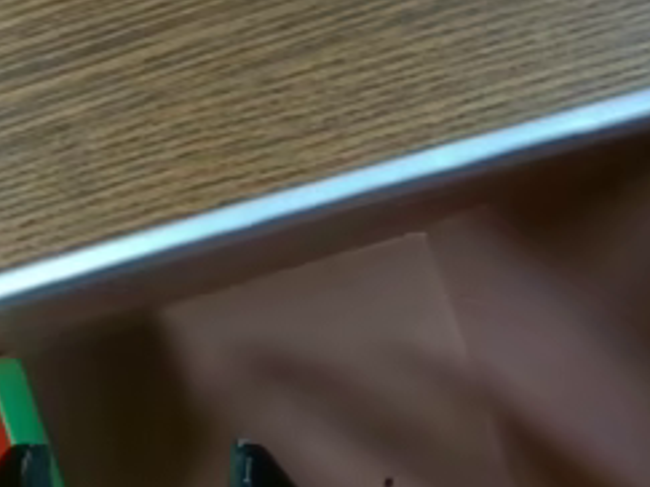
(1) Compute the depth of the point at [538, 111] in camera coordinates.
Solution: 16.4 centimetres
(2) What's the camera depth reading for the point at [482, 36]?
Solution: 16.5 centimetres
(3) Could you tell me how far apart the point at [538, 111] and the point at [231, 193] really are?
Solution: 5.7 centimetres
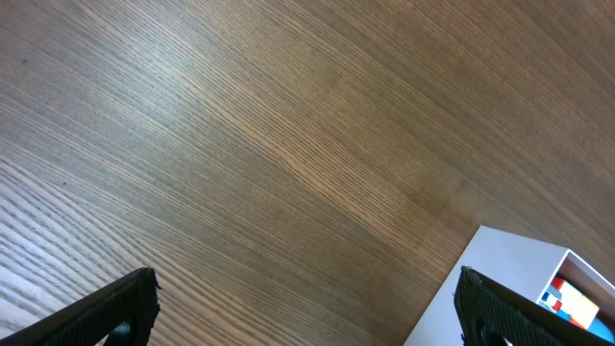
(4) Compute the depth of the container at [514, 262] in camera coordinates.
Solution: 26.4 centimetres
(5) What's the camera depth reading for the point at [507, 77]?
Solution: 32.6 centimetres
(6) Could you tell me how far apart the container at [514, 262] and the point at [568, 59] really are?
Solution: 24.4 centimetres
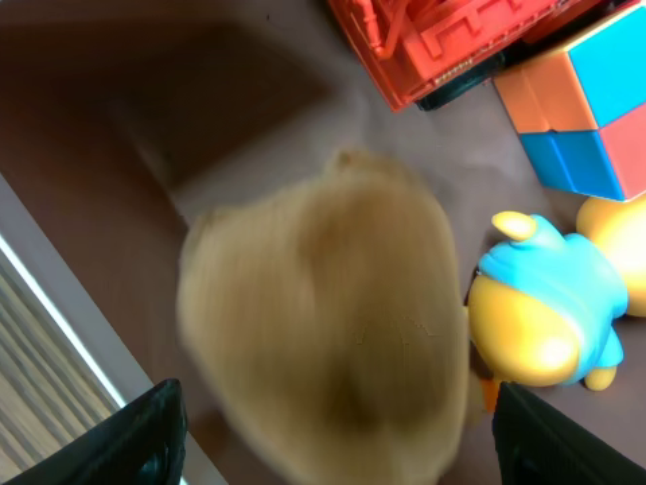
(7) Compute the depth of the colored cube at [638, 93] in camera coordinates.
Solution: 11.9 centimetres
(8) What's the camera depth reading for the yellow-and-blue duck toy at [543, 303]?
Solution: 14.0 centimetres
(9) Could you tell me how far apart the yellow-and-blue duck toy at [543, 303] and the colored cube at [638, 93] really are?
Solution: 6.8 centimetres
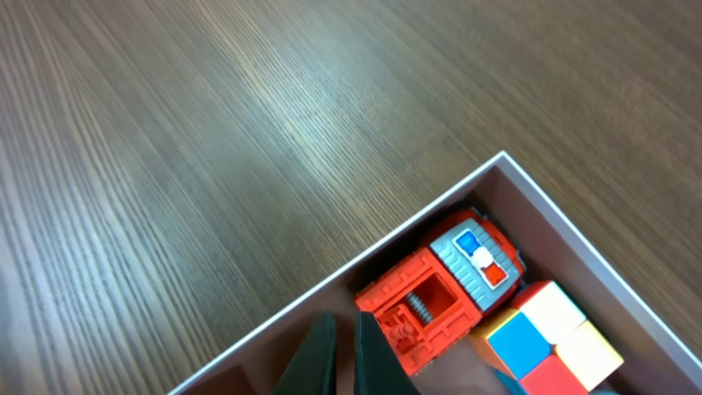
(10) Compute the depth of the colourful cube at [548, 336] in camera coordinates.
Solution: 18.0 centimetres
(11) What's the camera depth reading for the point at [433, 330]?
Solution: 16.8 centimetres
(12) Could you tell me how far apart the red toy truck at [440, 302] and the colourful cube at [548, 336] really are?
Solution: 6.1 centimetres
